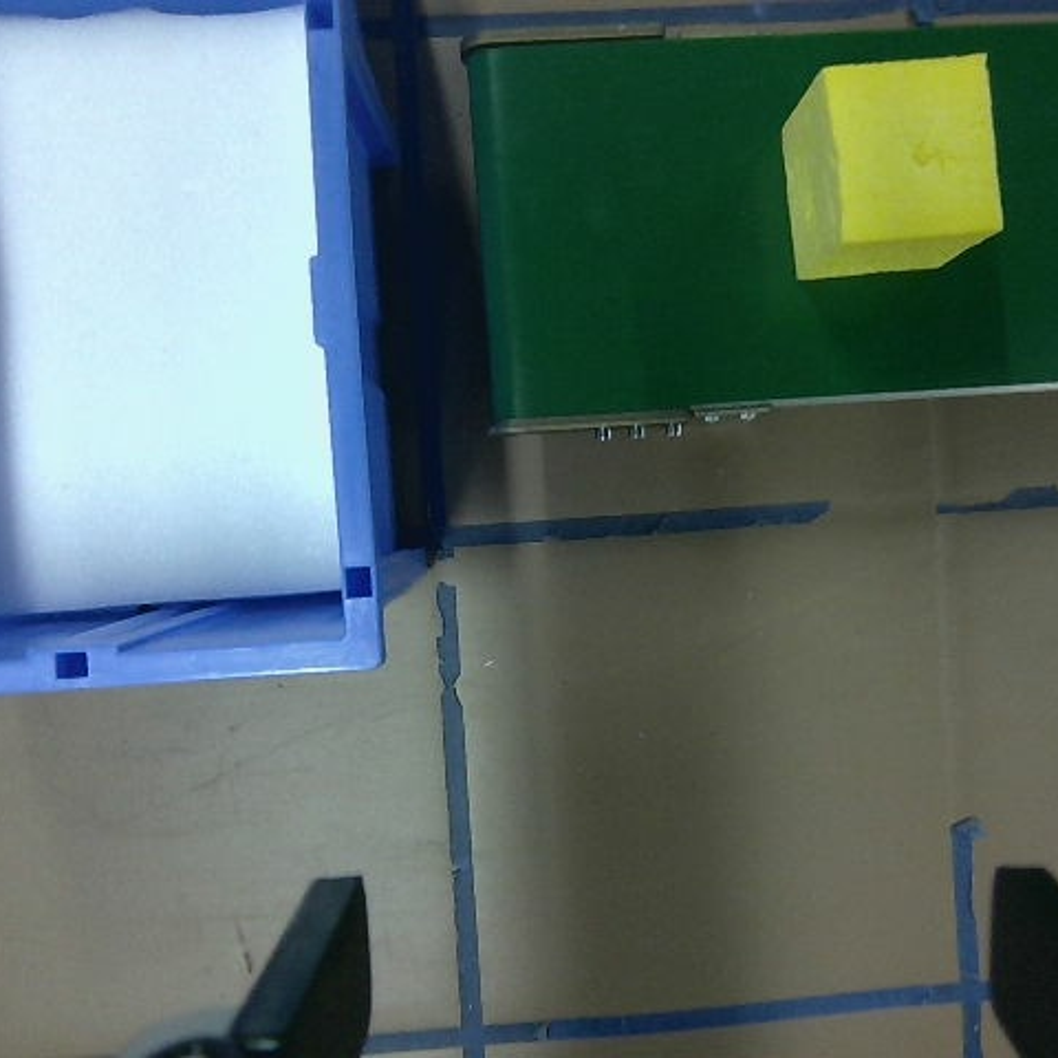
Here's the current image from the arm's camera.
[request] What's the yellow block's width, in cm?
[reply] 7.4 cm.
